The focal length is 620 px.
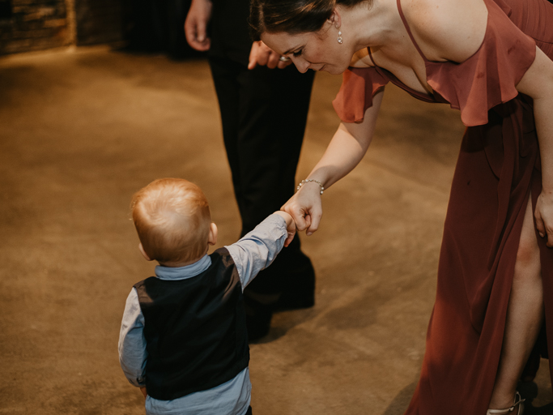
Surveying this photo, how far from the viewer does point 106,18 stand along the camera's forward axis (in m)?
6.14

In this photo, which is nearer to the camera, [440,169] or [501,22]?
[501,22]

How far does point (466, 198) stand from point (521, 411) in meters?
0.67

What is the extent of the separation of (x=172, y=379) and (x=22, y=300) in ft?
4.56

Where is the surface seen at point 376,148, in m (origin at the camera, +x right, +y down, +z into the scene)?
(0.66, -0.38, 4.04)

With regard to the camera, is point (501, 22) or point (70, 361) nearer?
point (501, 22)

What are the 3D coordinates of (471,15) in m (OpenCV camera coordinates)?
(0.43, -0.42, 1.34)

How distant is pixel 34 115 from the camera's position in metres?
4.43

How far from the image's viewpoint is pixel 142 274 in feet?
8.95

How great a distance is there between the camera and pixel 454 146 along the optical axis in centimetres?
409

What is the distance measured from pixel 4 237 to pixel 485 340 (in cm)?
228

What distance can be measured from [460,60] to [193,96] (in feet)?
12.2

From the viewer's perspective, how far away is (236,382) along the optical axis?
1.46 metres

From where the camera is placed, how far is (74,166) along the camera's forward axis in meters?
3.72

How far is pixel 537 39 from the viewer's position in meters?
1.50

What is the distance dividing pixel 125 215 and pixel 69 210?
0.30 m

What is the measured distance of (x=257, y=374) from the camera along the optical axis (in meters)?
2.18

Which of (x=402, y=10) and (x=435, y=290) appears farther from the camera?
(x=435, y=290)

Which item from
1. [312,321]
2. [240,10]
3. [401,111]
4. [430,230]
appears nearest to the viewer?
[240,10]

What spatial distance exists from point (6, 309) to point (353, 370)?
1375 mm

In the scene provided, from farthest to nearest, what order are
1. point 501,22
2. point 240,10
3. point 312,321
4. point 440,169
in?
point 440,169 > point 312,321 > point 240,10 > point 501,22

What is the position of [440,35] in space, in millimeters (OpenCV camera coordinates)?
(361, -377, 1352)

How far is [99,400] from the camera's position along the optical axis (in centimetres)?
205
